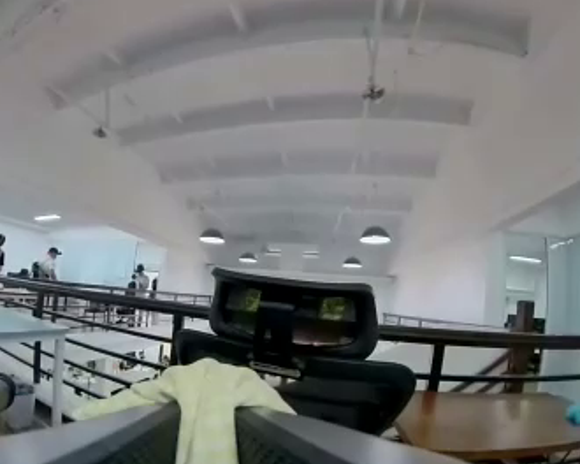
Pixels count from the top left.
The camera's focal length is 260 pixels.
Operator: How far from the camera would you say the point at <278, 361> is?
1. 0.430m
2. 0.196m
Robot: 1
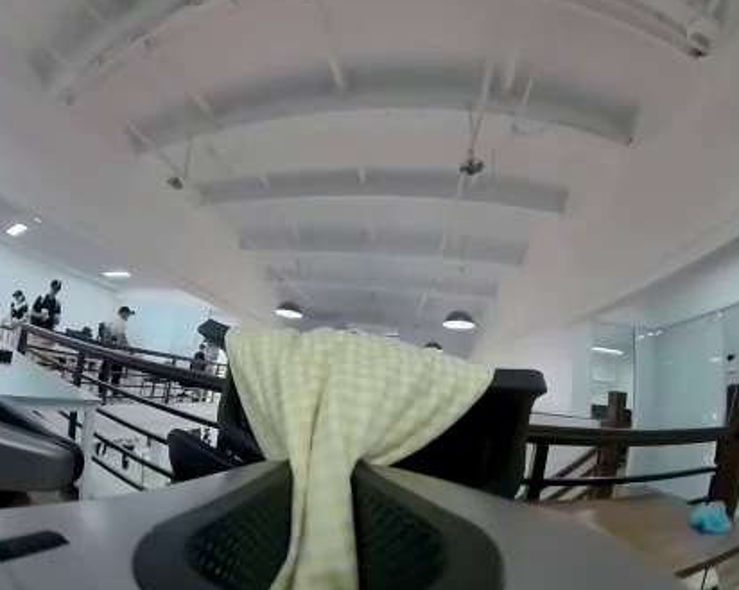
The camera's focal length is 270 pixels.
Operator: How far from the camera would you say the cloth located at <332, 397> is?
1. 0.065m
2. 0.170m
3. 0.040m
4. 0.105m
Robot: 4
